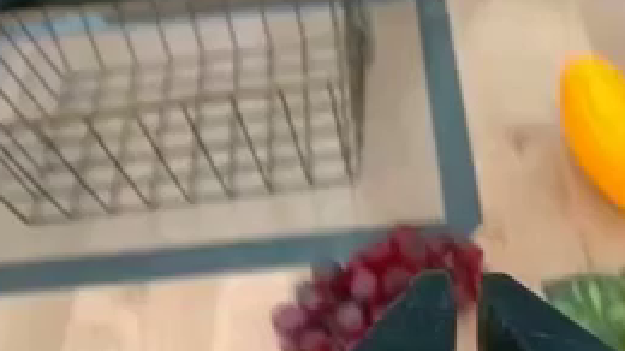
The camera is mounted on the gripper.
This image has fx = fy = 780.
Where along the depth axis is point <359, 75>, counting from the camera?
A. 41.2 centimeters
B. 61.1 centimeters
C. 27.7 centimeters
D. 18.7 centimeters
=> B. 61.1 centimeters
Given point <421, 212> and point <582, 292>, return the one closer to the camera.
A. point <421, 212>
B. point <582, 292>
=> B. point <582, 292>
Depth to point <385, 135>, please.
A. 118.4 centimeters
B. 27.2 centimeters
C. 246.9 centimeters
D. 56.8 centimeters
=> D. 56.8 centimeters
